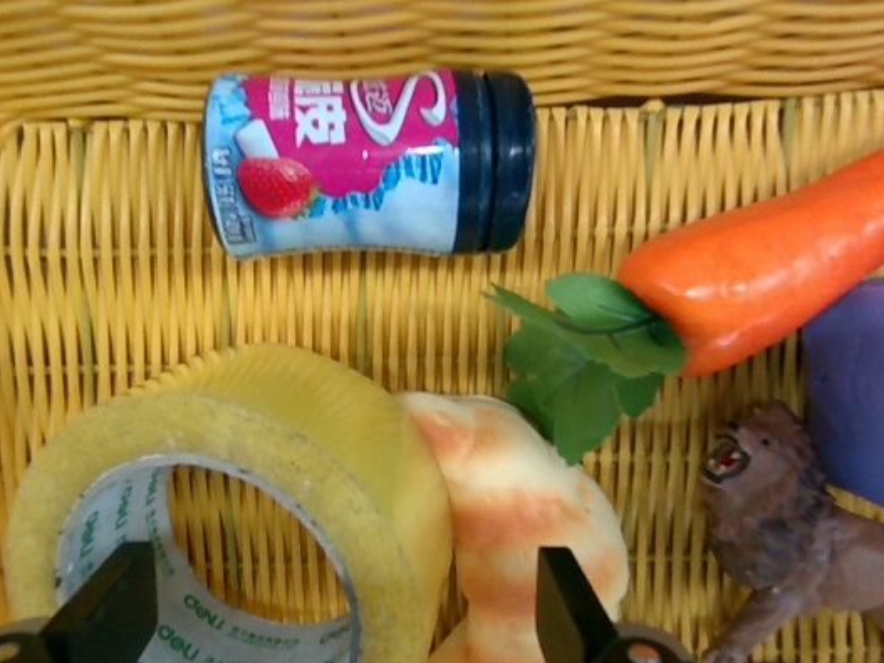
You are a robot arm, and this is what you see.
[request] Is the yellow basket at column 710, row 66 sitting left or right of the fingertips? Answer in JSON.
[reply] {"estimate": "right"}
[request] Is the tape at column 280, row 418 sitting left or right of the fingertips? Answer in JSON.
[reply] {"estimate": "left"}
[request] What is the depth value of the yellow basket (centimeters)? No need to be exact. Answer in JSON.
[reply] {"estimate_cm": 18}
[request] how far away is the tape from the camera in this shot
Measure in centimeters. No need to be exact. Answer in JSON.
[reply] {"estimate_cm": 15}
